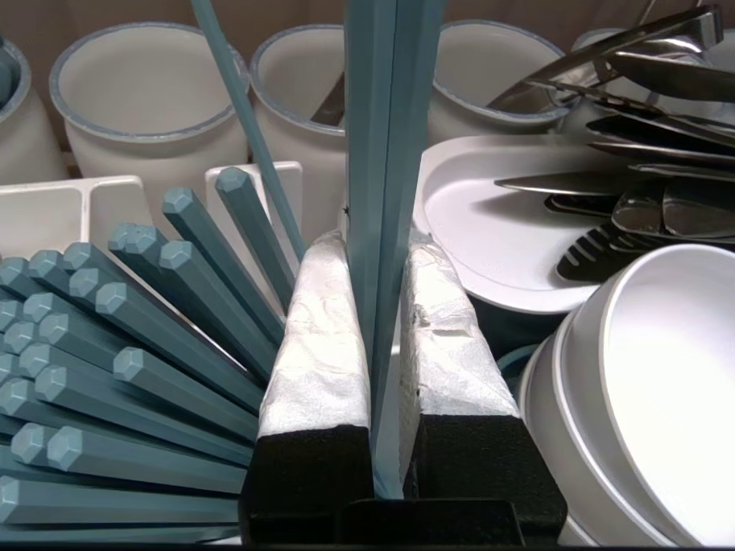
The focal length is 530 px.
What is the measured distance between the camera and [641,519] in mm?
168

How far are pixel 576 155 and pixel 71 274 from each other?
0.27 m

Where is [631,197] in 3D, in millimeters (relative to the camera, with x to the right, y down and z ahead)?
(122, -36, 252)

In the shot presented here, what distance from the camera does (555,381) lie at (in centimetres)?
19.3

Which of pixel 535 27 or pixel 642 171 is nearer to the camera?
pixel 642 171

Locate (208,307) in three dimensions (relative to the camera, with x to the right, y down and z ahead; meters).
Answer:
(-0.036, 0.007, 0.115)

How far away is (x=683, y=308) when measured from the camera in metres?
0.22

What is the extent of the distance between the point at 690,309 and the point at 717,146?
9.7 centimetres

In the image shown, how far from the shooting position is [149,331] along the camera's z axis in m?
0.11

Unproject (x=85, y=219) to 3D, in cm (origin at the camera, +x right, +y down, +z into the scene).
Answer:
(-11.5, -2.3, 20.3)

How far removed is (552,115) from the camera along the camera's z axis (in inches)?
12.06

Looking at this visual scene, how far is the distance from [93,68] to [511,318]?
0.905ft

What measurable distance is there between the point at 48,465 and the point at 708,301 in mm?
234

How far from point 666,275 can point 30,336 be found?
0.21m

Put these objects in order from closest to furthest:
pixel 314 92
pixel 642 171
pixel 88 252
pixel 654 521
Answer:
1. pixel 88 252
2. pixel 654 521
3. pixel 642 171
4. pixel 314 92

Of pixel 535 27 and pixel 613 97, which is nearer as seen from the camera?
pixel 613 97

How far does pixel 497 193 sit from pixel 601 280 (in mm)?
75

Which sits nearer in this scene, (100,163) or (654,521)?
(654,521)

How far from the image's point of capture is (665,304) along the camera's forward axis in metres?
0.22

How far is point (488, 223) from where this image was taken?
0.929 ft

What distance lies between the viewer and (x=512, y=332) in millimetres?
268

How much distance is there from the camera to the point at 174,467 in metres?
0.12

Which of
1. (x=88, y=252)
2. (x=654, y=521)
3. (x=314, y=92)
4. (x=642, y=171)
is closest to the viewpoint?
(x=88, y=252)
